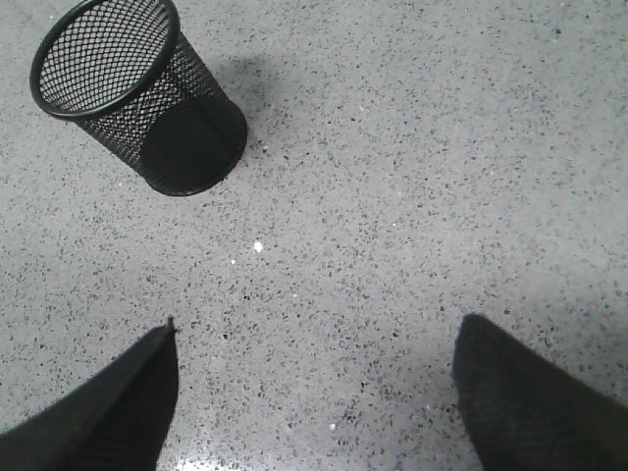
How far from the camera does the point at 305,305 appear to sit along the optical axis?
268 millimetres

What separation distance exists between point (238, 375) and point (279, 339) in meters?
0.029

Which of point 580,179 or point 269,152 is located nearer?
point 580,179

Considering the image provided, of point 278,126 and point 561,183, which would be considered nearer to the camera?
point 561,183

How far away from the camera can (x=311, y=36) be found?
0.351 m

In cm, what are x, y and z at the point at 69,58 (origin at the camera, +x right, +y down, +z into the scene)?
(-14.3, -9.6, 27.9)

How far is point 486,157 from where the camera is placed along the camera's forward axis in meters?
0.274

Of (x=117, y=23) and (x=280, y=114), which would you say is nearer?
(x=117, y=23)

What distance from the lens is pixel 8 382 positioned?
0.302 meters

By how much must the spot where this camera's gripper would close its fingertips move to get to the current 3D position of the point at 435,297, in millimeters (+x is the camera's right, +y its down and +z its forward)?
(60, 6, 132)

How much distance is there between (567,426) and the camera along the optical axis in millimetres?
69

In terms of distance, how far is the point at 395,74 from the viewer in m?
0.316

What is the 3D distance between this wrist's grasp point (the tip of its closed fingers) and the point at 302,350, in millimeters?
145

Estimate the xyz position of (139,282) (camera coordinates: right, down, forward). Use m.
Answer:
(-0.112, 0.036, 0.305)

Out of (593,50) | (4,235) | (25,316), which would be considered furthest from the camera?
(4,235)

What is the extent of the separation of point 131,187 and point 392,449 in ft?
0.787

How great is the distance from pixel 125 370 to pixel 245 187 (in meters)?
0.229

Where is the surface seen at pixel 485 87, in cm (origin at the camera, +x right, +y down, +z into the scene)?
(10.1, -8.3, 29.2)

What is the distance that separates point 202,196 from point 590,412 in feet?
0.910

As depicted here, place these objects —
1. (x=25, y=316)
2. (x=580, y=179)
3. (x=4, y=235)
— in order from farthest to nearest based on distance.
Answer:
(x=4, y=235) → (x=25, y=316) → (x=580, y=179)

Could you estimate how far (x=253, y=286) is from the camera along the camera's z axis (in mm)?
282

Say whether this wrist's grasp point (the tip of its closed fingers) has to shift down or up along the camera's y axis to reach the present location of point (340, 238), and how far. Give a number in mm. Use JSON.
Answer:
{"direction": "up", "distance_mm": 24}

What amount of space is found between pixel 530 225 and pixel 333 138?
0.422 ft

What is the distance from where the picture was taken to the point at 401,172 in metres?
0.285

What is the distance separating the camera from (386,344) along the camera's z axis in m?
0.247

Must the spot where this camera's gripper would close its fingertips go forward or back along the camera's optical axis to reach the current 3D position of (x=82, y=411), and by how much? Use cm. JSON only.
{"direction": "back", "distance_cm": 4.0}

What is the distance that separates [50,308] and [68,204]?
3.05 inches
